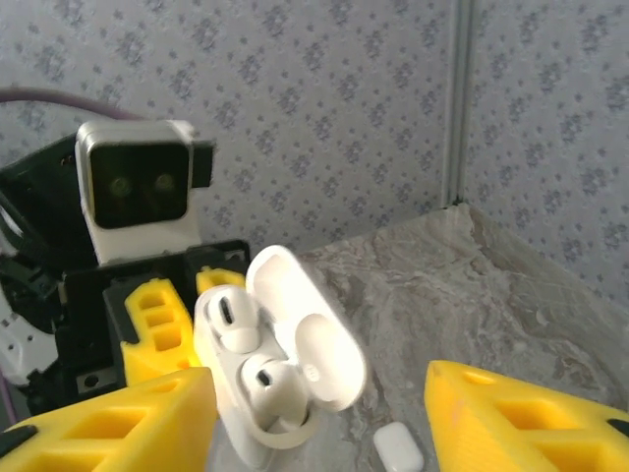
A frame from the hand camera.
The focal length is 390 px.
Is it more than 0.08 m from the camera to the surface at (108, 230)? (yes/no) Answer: yes
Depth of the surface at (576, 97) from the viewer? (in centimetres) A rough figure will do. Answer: 56
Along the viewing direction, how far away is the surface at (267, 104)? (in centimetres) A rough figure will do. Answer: 69
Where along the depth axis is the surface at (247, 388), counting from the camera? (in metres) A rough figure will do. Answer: 0.11
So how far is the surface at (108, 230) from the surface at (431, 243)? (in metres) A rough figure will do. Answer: 0.68
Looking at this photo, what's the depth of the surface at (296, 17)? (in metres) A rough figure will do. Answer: 0.63
